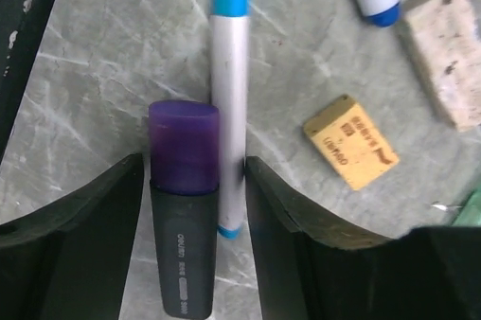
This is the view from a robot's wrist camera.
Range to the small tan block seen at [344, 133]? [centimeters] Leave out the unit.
13.8
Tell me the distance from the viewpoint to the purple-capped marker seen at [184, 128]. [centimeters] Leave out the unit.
12.8
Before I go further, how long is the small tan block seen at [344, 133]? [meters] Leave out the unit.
0.034
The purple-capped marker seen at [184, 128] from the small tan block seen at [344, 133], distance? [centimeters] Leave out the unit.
6.0
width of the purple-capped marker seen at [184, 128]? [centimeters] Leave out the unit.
2.5
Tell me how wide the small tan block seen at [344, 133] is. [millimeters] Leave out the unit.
21
